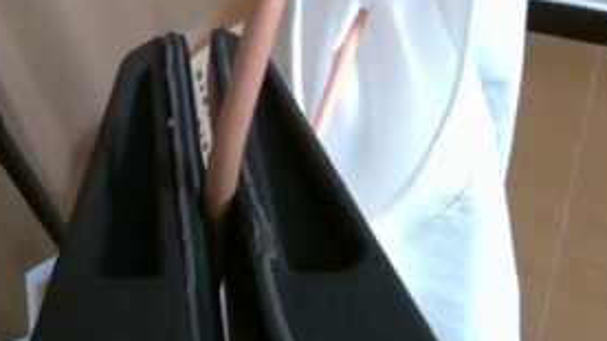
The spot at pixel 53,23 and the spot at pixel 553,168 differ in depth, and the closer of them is the spot at pixel 53,23.
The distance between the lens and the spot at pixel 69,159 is 3.9 ft.
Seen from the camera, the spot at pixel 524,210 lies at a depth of 4.4 ft.
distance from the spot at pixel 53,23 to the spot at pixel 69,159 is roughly 0.9 ft
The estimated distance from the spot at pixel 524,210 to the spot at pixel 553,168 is 0.3 ft.
